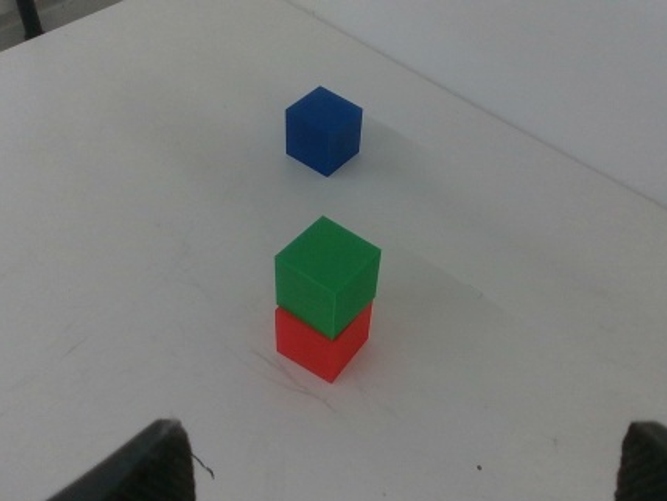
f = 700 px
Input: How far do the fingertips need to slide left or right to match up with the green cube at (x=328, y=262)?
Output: left 3.5 cm
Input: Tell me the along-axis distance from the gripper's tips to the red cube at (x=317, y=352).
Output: approx. 35.0 cm
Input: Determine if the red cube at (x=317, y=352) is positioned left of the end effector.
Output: yes
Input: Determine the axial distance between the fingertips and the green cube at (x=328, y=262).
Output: approx. 32.3 cm
